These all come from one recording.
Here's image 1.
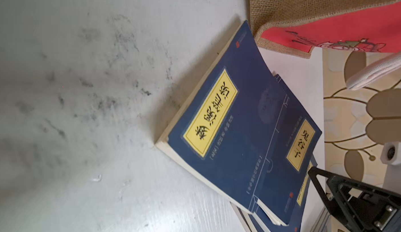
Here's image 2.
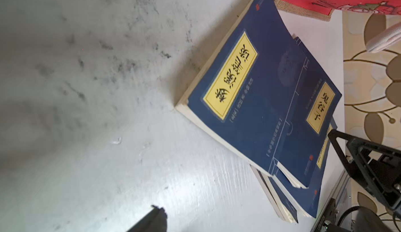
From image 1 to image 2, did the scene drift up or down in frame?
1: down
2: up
2
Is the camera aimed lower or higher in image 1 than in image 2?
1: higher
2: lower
1
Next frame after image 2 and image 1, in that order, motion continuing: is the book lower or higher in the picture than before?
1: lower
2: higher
1
